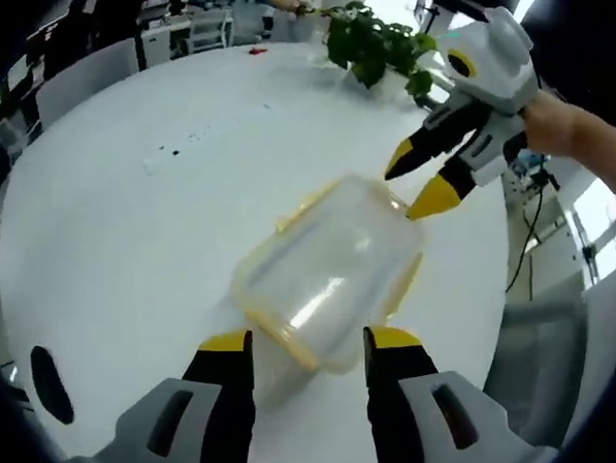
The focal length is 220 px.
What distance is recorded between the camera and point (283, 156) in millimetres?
316

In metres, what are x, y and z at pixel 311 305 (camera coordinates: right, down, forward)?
(0.003, 0.074, 0.213)

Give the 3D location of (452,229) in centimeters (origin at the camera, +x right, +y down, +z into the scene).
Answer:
(25.2, -0.2, 32.4)

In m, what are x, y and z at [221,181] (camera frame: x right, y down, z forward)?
(-0.114, -0.066, 0.268)

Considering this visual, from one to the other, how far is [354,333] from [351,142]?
0.323m

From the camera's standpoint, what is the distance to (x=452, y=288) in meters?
0.259

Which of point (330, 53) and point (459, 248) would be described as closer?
point (459, 248)

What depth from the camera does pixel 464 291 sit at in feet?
0.858

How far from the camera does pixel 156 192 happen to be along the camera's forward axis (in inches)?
9.30

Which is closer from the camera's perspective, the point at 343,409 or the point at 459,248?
the point at 343,409

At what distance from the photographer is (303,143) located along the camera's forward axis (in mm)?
346

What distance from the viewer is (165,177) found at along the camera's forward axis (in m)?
0.252

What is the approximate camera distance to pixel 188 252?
0.690 ft

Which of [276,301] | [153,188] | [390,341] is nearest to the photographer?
[390,341]

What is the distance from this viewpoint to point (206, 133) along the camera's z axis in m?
0.313

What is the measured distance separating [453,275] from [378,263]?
5.41 inches

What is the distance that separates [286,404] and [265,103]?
492mm

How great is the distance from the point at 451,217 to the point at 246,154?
1.206 feet

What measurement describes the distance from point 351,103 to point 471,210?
0.384m

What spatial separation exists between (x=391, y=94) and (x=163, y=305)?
67.3 cm

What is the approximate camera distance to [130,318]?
0.156 metres

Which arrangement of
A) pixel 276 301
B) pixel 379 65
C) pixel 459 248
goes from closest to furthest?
pixel 276 301
pixel 459 248
pixel 379 65

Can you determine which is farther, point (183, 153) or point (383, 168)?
point (383, 168)
